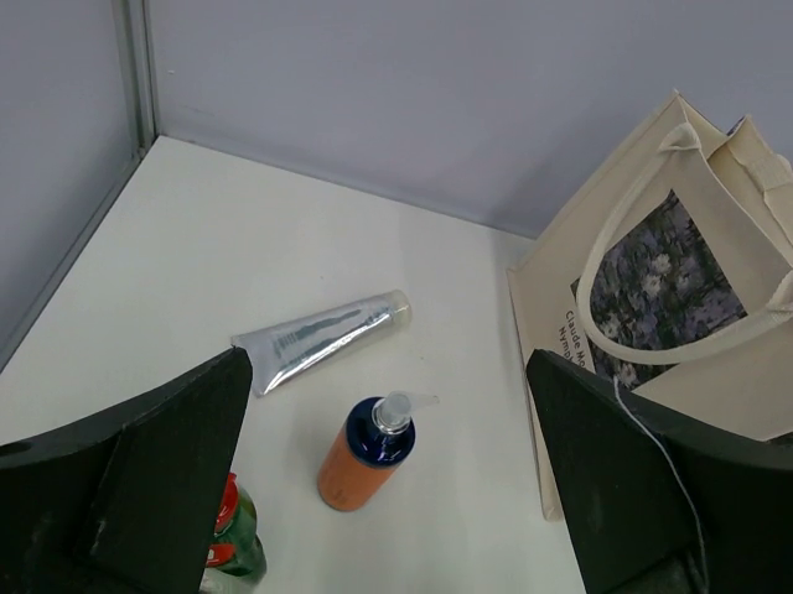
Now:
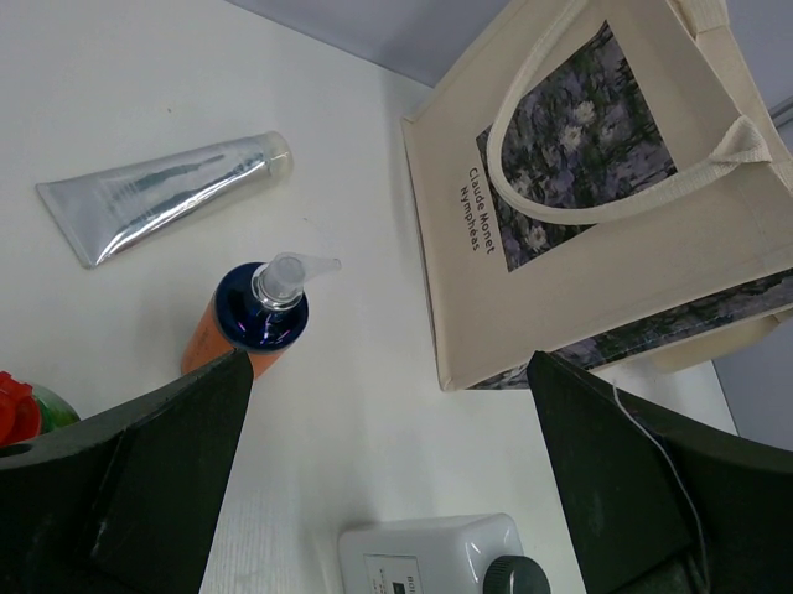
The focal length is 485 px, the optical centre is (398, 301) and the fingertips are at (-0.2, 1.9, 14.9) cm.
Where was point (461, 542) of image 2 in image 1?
out of view
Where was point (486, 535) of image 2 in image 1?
out of view
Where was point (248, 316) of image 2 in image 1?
[369, 438]
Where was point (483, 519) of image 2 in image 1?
out of view
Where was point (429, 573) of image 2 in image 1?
out of view
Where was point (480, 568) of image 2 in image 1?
out of view
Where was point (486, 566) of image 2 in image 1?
out of view
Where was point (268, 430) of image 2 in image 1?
[381, 539]
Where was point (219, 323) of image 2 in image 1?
[348, 443]
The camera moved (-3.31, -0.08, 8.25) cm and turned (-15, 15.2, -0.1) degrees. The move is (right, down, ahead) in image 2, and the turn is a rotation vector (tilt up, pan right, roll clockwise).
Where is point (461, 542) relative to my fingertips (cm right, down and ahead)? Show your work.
In image 1: out of view, so can't triangulate
Depth by eye: about 25.7 cm
Right of the camera = (x - centre x) * depth / focal length = (461 - 398) * 25.7 / 485 = 3.3 cm
Down from the camera = (y - centre y) * depth / focal length = (542 - 301) * 25.7 / 485 = 12.8 cm
Offset = (right, down, depth) - fingertips = (3.3, 12.8, 25.7) - (-0.2, 1.9, 14.9) = (3.5, 10.9, 10.8) cm
Would the fingertips close on that exact spot? no
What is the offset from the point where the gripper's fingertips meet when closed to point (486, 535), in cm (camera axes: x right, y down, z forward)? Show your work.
In image 1: out of view, so can't triangulate
Depth by eye: about 26.2 cm
Right of the camera: about 4.8 cm
Down from the camera: about 12.8 cm
Offset = (right, down, depth) - fingertips = (4.8, 12.8, 26.2) - (-0.2, 1.9, 14.9) = (5.0, 10.9, 11.3) cm
Would the fingertips close on that exact spot? no
